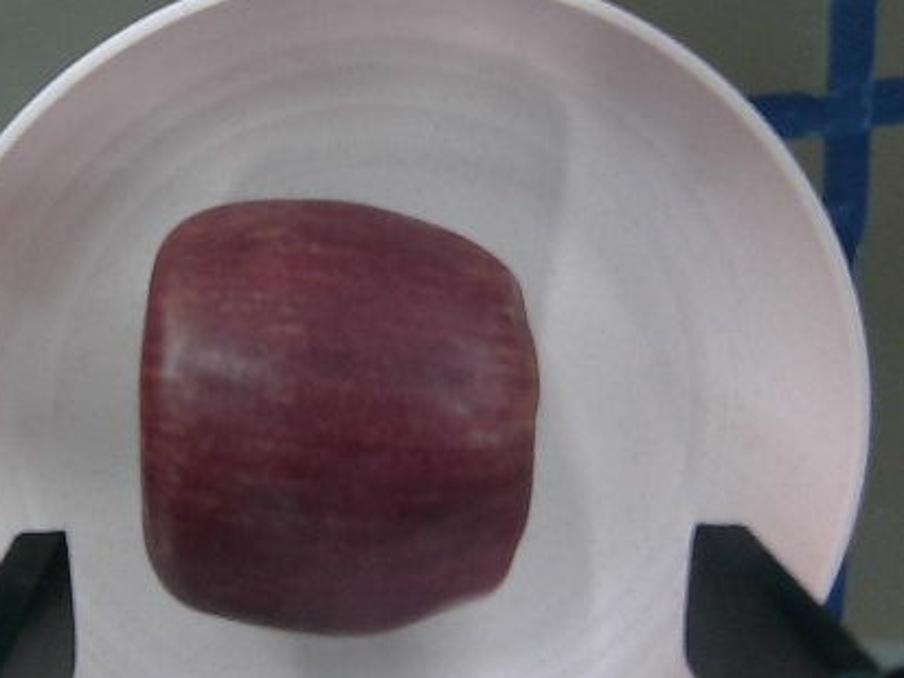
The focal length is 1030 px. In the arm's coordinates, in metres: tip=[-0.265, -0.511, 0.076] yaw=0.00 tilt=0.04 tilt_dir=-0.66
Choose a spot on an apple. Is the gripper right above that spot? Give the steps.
Apple: at (341, 365)
Spot straight below the gripper: (377, 556)
Gap right in the picture ≈ -0.006 m
Gap up in the picture ≈ 0.030 m
Picture right, in the arm's axes = (cos(yaw), sin(yaw)) = (cos(0.00), sin(0.00)) = (1.000, 0.000)
Picture up, in the arm's axes = (-sin(yaw), cos(yaw)) = (0.000, 1.000)
Move = gap right × picture right + gap up × picture up = -0.006 × (1.000, 0.000) + 0.030 × (0.000, 1.000) = (-0.006, 0.030) m
New position = tip + move = (-0.265, -0.511) + (-0.006, 0.030) = (-0.271, -0.481) m
Length of the move = √((-0.006)² + 0.030²) = 0.031 m
Lined up (within 0.02 m)? 0.031 ≥ 0.02, so no
